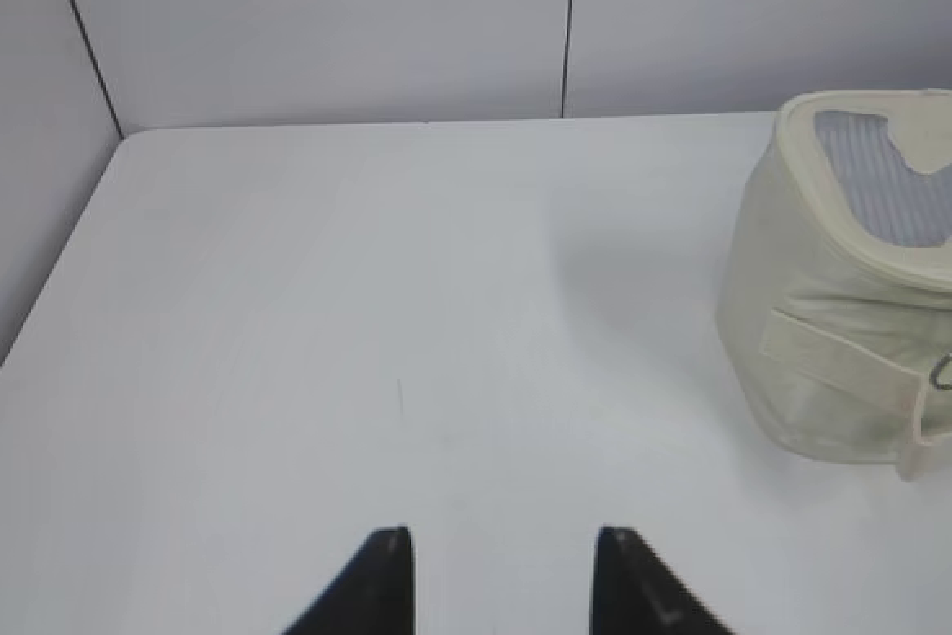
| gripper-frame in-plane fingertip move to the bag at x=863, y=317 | right 17cm, down 4cm |
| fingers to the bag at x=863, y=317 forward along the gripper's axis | 26cm |
